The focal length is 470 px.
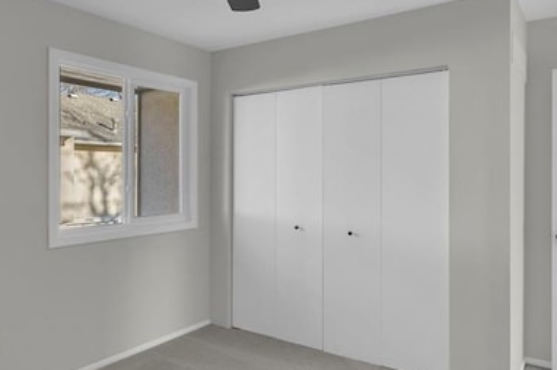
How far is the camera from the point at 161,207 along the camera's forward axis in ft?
12.9

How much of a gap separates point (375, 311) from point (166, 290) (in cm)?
167

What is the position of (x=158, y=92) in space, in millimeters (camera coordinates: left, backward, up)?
(998, -3848, 769)

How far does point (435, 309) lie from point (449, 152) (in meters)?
1.04

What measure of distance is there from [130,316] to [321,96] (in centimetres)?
220

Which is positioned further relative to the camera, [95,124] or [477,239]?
[95,124]

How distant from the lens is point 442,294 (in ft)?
10.0

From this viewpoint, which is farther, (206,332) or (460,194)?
(206,332)

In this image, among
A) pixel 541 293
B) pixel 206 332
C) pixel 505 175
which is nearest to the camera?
pixel 505 175

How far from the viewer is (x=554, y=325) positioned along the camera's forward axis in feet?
10.4

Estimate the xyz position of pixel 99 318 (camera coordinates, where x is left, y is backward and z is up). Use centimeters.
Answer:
(126, -330, -94)

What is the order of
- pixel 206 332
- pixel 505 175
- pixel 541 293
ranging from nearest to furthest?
1. pixel 505 175
2. pixel 541 293
3. pixel 206 332

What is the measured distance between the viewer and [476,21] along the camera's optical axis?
9.29 ft

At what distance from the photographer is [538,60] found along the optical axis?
10.6ft

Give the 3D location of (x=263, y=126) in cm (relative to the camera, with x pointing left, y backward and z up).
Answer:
(13, -392, 50)

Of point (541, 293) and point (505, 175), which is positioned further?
point (541, 293)

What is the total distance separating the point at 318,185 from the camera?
142 inches

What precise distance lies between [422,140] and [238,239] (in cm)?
182

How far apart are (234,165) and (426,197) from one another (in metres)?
1.74

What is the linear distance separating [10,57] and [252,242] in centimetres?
224

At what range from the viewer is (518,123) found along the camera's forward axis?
301 cm

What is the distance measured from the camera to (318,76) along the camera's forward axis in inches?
139

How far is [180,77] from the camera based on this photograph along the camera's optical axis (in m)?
3.89
